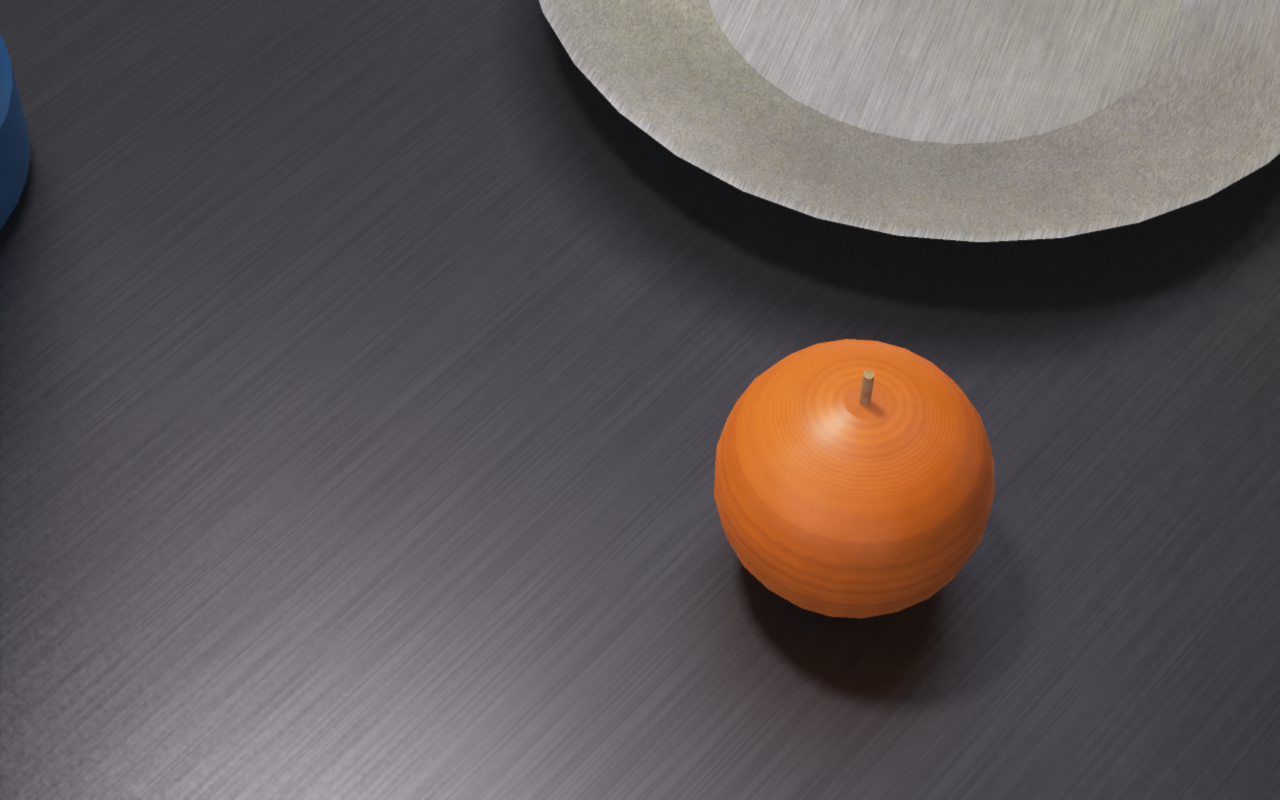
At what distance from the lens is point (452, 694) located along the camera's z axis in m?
0.60

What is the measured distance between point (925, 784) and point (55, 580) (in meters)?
0.21

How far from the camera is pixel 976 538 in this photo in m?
0.59

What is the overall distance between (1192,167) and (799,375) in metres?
0.15

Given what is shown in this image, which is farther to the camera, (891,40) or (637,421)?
(891,40)

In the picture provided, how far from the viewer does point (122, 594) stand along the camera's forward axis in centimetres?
61.7

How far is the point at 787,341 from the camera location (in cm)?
66.5

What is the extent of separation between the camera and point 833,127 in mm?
702

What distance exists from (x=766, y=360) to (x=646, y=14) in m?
0.11

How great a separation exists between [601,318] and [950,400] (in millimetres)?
114

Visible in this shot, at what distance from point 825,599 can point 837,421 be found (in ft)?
0.14

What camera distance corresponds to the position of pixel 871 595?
1.920ft

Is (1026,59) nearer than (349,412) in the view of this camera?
No

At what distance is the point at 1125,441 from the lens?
0.65m

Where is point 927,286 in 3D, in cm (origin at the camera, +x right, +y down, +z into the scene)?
(7.4, -2.9, 67.7)

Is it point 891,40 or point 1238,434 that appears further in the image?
point 891,40

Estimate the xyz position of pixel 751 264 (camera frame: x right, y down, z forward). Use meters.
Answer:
(0.029, -0.035, 0.680)

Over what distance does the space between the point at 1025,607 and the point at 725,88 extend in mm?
171

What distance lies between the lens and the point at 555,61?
722 millimetres

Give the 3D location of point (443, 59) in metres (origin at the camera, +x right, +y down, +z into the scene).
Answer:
(-0.054, -0.093, 0.721)

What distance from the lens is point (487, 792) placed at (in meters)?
0.59
